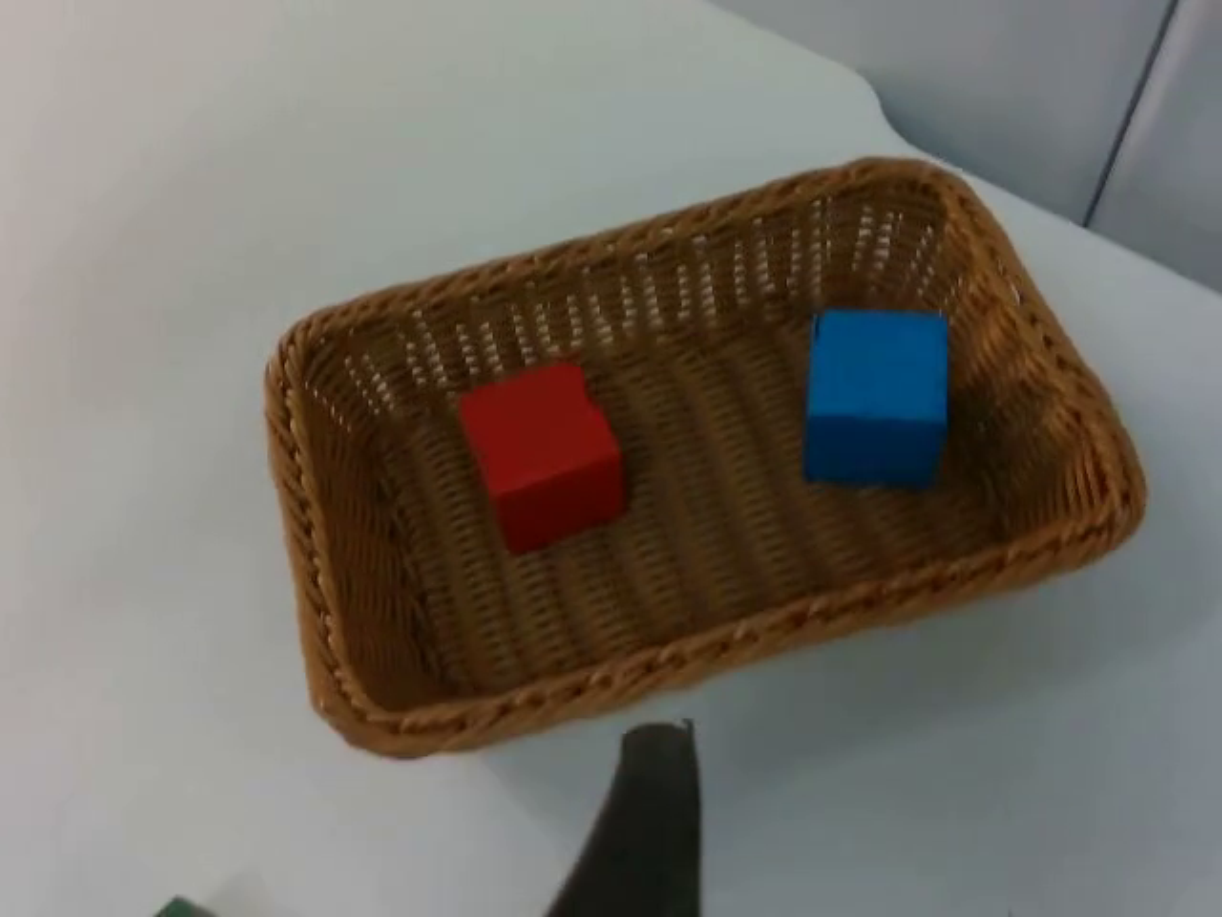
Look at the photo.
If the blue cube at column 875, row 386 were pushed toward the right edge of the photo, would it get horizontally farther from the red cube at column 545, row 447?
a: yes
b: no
a
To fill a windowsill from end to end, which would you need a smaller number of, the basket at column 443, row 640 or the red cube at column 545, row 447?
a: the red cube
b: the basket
b
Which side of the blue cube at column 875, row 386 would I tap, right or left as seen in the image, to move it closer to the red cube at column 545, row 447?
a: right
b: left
a
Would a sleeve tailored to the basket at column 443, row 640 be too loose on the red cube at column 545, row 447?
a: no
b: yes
b
